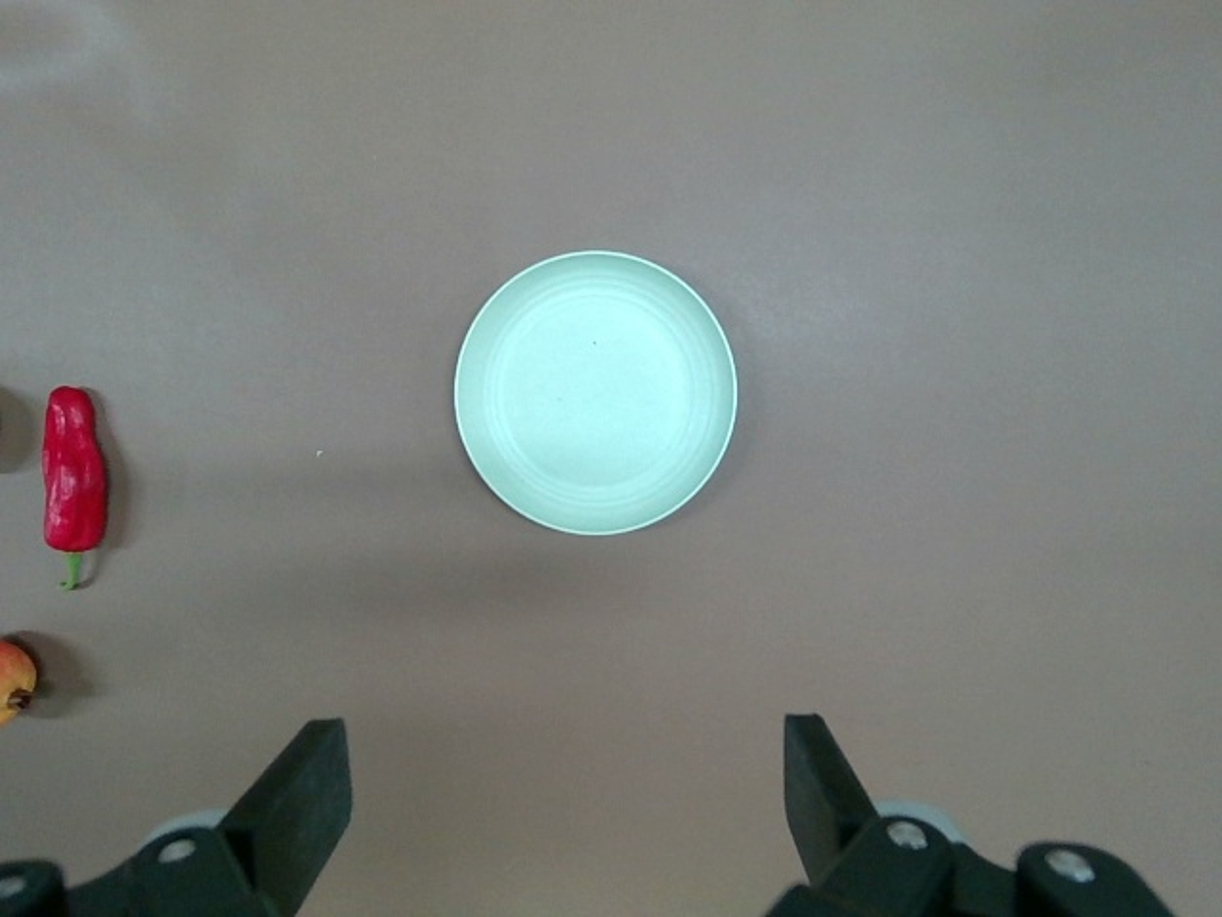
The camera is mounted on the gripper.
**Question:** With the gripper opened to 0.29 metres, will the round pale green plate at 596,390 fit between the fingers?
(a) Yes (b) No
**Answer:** (a)

